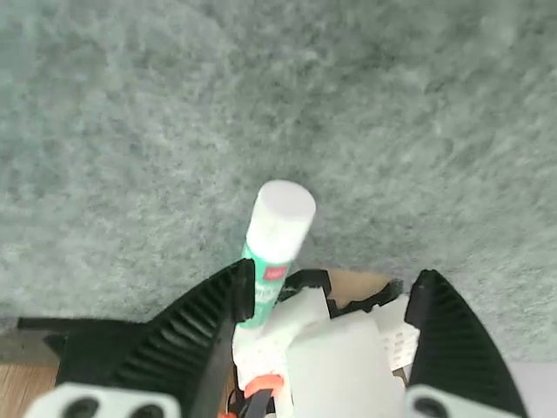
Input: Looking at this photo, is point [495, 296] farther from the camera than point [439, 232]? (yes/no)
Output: Yes.
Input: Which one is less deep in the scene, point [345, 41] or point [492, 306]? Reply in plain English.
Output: The nearer one is point [345, 41].
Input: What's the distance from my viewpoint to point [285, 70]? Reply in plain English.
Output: Around 0.103 meters.
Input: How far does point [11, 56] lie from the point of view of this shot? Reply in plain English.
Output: 0.090 meters or so.
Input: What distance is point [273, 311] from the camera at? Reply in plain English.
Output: 0.178 meters or so.
